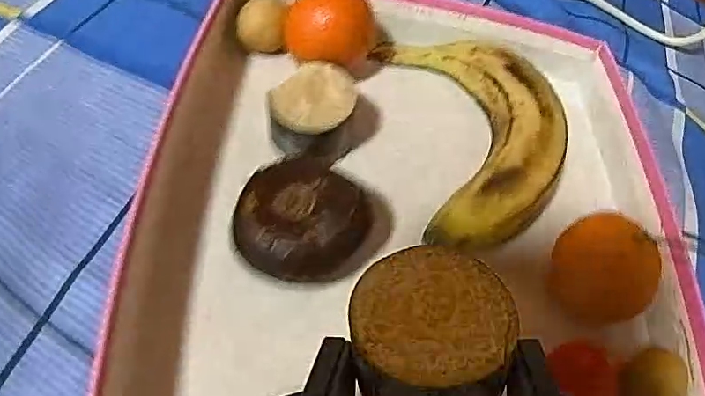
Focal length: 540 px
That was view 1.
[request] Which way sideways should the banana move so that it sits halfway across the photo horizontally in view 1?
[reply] Left
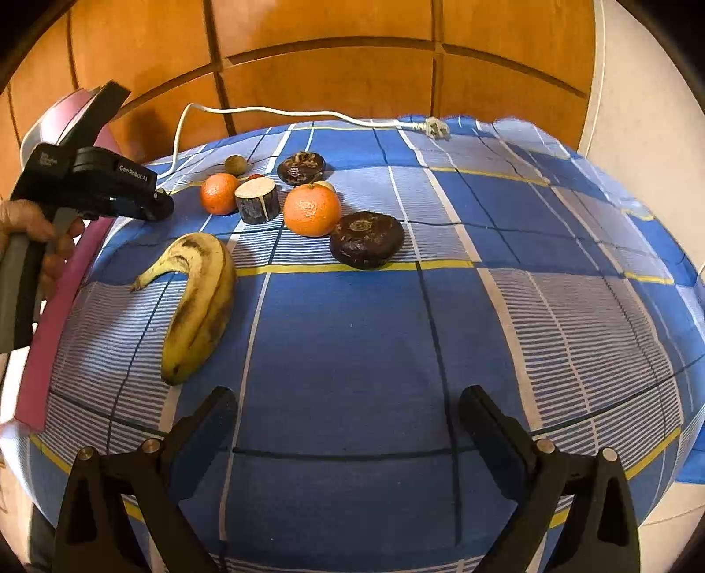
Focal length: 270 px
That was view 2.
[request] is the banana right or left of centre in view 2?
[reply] Left
